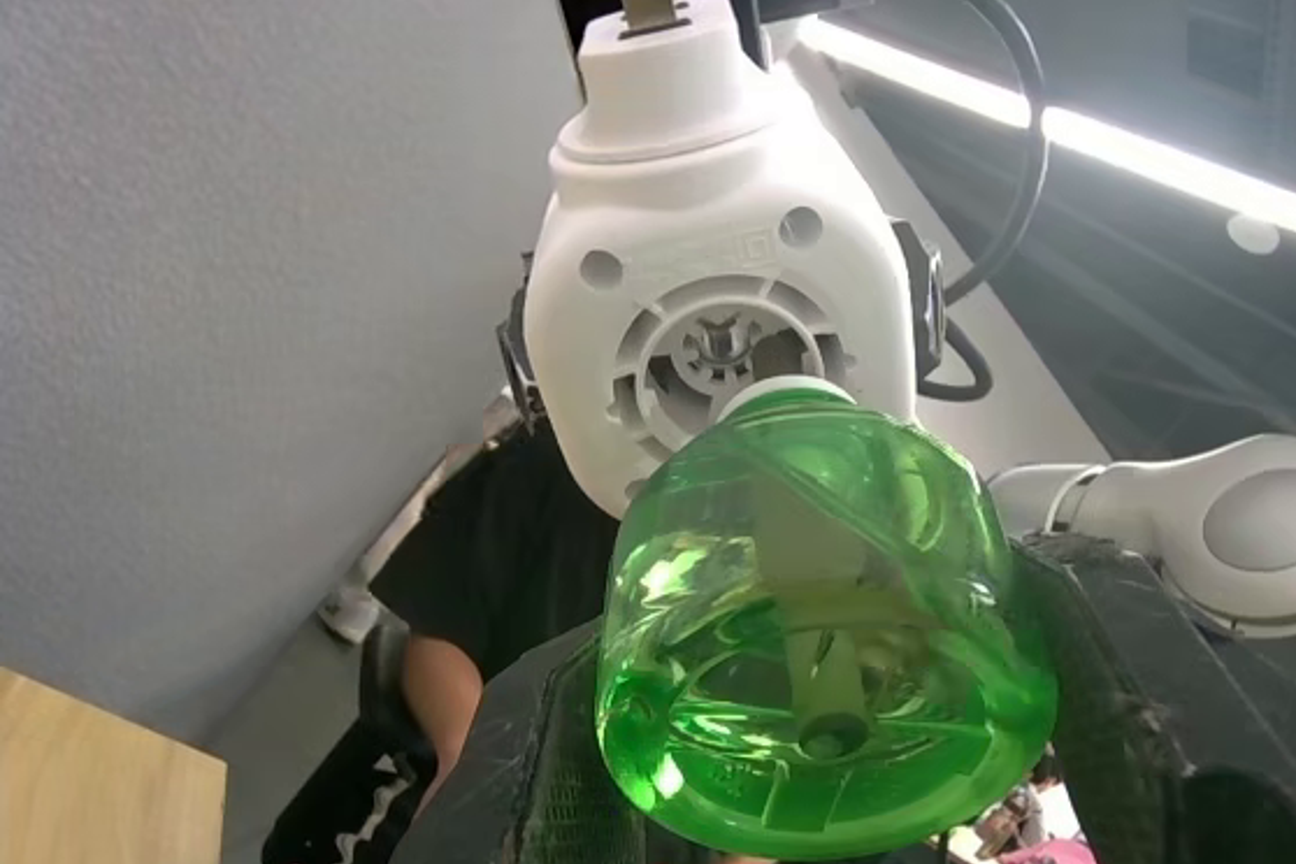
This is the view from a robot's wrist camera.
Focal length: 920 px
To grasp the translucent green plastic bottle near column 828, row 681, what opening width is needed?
roughly 4.1 cm

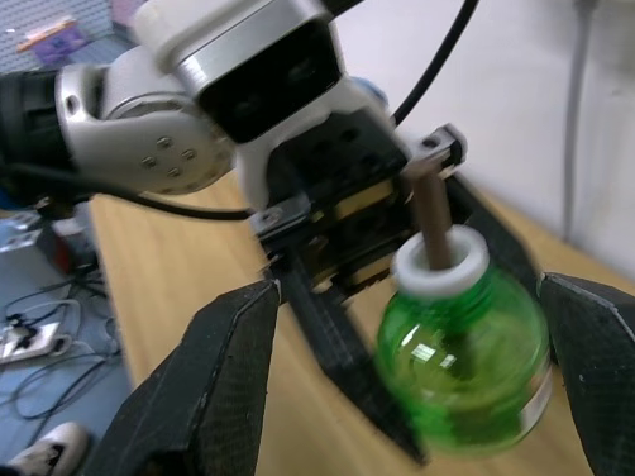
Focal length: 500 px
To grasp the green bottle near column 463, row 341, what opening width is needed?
roughly 3.9 cm

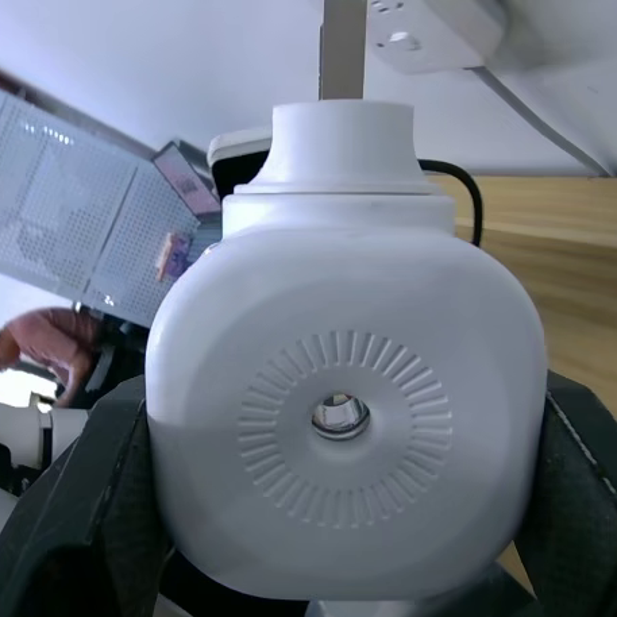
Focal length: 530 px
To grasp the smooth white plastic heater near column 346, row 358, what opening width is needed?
roughly 5.5 cm

